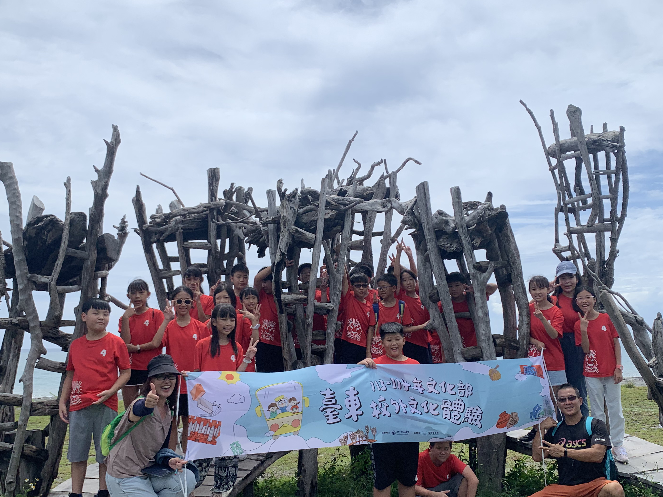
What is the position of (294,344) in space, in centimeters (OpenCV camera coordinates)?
(-44, 115, 745)

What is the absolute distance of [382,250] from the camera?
825cm

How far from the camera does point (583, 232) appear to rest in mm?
8650

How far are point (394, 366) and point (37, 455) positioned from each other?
3.42 meters

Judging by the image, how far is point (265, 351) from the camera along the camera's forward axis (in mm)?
7353

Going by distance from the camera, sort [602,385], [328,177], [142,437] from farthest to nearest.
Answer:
[328,177] → [602,385] → [142,437]

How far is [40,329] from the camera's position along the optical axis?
5835 mm

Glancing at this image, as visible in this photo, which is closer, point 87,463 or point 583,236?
point 87,463

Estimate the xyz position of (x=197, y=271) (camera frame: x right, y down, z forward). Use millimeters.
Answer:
(-1531, 267, 7220)

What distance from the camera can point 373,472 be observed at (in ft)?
21.8

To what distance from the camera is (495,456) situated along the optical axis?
694cm

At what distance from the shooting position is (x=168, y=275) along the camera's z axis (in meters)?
8.50

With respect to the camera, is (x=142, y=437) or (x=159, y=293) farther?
(x=159, y=293)

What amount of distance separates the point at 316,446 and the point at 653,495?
322 centimetres

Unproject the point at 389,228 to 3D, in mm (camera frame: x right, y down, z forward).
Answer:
(765, -263, 8259)

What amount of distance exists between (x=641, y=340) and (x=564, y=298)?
5.03 ft

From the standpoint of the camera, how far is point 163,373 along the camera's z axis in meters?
5.07

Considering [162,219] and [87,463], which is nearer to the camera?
[87,463]

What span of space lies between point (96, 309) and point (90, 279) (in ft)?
2.26

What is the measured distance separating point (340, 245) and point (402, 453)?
102 inches

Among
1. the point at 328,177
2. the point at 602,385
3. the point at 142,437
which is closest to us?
the point at 142,437

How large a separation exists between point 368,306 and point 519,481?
265cm

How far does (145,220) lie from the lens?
8.53 meters
